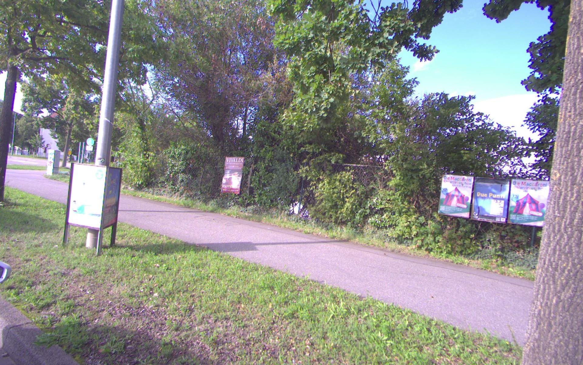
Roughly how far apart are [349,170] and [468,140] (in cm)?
301

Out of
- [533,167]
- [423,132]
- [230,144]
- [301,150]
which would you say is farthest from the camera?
[230,144]

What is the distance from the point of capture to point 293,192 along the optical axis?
342 inches

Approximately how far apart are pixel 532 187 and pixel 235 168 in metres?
7.87

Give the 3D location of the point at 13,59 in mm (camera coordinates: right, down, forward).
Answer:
(-6185, -2801, 6643)

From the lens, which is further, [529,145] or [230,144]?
[230,144]

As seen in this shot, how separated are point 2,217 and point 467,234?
933cm

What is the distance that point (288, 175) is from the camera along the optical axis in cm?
882

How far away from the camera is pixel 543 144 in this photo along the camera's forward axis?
689cm

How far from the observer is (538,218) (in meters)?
5.82

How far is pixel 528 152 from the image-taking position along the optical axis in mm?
6170

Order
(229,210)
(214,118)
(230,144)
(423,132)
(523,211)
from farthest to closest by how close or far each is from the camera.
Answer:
(230,144) > (214,118) > (229,210) > (423,132) > (523,211)

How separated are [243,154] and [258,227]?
3.42m

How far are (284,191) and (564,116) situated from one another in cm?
739

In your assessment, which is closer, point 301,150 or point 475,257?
point 475,257

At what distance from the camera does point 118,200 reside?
4.89m

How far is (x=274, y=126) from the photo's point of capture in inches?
368

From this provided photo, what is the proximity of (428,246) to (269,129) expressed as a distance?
5.56 m

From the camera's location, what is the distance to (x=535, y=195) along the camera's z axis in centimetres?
588

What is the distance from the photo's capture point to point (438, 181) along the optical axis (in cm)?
723

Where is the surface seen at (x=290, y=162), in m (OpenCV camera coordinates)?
(-0.07, -0.82, 8.93)

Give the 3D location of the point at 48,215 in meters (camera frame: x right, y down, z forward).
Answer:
(-5.37, 0.53, 6.59)

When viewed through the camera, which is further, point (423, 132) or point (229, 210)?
point (229, 210)
